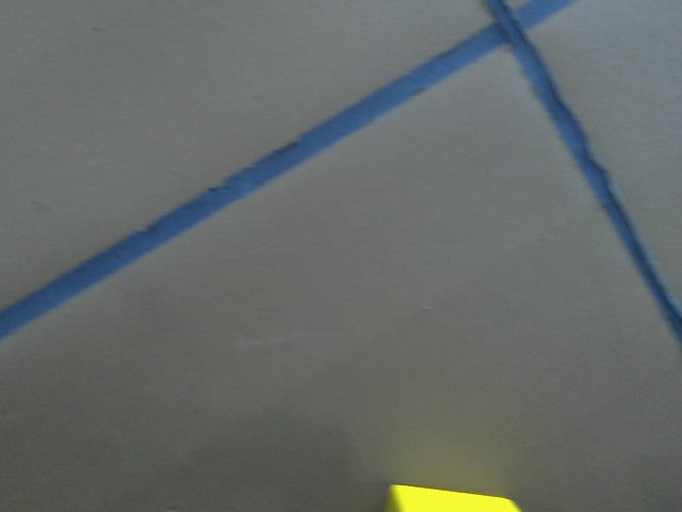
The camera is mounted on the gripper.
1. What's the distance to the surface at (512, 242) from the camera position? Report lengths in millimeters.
Approximately 201 mm.
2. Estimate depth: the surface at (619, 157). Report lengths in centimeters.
The surface at (619, 157) sits about 20.5 cm away.
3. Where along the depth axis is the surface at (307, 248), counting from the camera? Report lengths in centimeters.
Estimated at 19.6 cm.
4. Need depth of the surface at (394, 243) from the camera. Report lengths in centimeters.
Its depth is about 19.8 cm.
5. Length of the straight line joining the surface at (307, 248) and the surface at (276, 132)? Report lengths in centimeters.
They're about 4.7 cm apart.
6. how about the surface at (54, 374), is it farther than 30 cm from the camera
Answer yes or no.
No.
